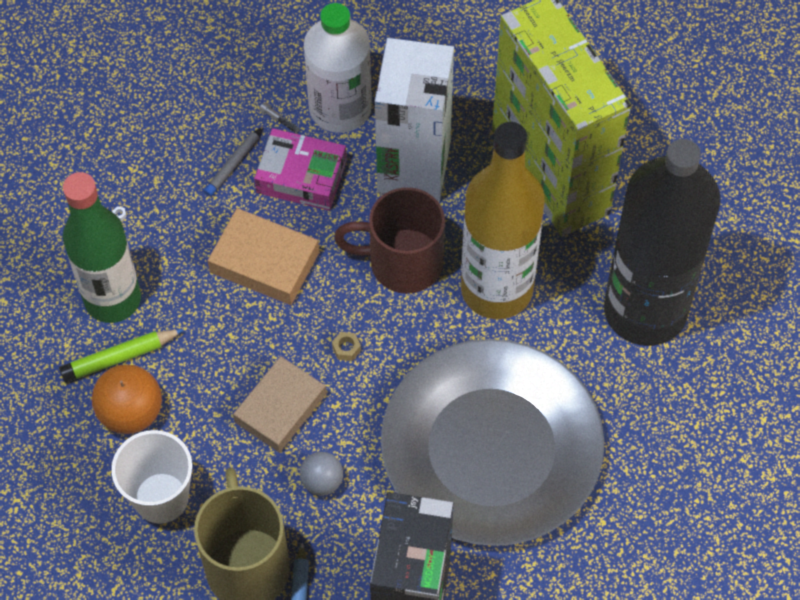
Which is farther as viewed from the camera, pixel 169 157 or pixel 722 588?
pixel 169 157

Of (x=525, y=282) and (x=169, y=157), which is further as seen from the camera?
(x=169, y=157)

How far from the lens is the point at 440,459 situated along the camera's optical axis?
195.0 cm

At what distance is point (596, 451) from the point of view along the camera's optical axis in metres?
1.936

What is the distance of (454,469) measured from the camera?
194.5cm

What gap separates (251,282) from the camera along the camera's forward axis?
6.642 ft

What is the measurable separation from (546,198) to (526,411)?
236 millimetres

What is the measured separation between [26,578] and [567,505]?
20.94 inches

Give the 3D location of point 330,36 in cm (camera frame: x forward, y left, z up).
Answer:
(200.1, 7.1, 27.0)

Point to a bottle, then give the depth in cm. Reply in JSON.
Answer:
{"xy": [661, 246], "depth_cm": 182.1}

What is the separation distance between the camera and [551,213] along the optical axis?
2.062m

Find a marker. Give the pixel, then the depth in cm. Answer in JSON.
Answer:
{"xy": [232, 162], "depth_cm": 209.8}

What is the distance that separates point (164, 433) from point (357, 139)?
428mm

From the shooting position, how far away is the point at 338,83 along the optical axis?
2.040 m

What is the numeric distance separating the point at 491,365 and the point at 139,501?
38.7cm

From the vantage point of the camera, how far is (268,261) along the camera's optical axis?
2024 mm

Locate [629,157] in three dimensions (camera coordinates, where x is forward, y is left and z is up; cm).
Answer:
(211.2, -24.8, 15.4)

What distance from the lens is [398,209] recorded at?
2026mm

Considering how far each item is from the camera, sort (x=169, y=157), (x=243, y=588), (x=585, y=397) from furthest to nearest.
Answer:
(x=169, y=157) → (x=585, y=397) → (x=243, y=588)
